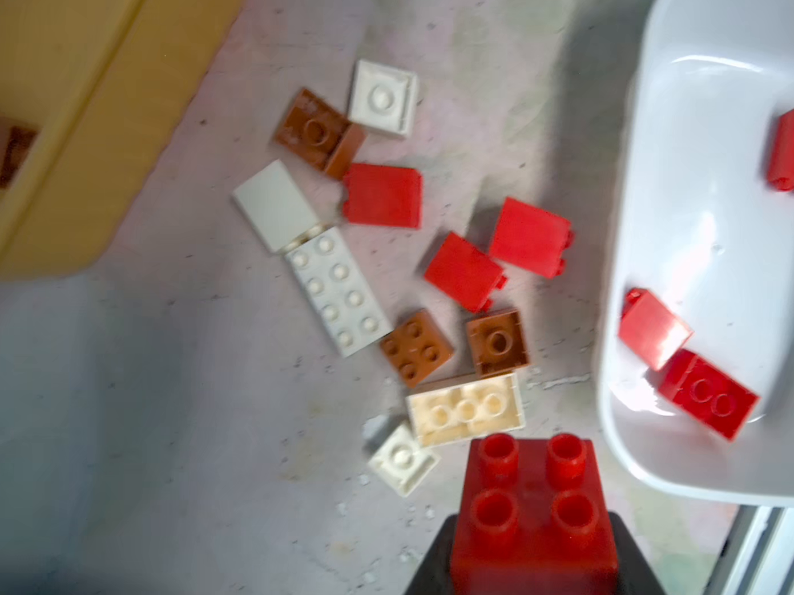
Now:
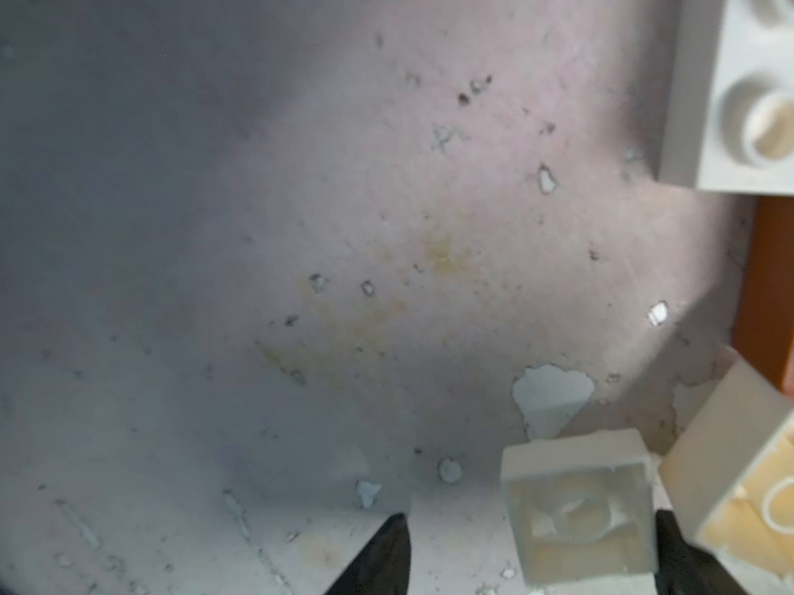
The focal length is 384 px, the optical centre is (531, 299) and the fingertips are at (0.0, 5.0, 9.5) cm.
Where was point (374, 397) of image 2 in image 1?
[323, 468]
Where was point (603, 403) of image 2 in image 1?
[391, 419]
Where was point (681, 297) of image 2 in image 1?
[388, 374]
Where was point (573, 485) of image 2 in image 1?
[392, 451]
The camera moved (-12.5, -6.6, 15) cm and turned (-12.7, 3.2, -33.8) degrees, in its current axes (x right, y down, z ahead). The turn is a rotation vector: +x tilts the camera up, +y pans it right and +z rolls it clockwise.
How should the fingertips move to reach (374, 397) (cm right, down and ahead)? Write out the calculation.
Match in image 1: (323, 468)
Lens distortion: small, but non-square pixels can throw off triangulation
Estimated depth ≈ 8.9 cm
Right of the camera ≈ -3.6 cm
Down from the camera ≈ 2.1 cm
Offset = (right, down, depth) - fingertips = (-3.6, 2.1, 8.9) - (0.0, 5.0, 9.5) = (-3.6, -2.9, -0.6) cm
If I closed now, would that point be between the fingertips? no
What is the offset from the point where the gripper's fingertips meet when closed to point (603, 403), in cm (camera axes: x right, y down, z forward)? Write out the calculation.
Match in image 1: (391, 419)
Lens distortion: small
Without the rotation = (391, 419) rotated by (12.7, -3.2, 33.8) degrees = (351, 233)
Disparity in x = 351 - 603 = -252 px
Pixels from centre = 351 - 531 = -180 px
Depth = (focal length * move right - pixels from centre * move ahead) / disparity = (384 * (-12.5) - (-180) * 15) / (-252) = (-4800 - (-2700)) / (-252) = -2100 / (-252) = 8.3 cm
Right of the camera ≈ 1.6 cm
Down from the camera ≈ 2.1 cm
Offset = (right, down, depth) - fingertips = (1.6, 2.1, 8.3) - (0.0, 5.0, 9.5) = (1.6, -2.9, -1.2) cm
If I closed now, would that point be between the fingertips? no
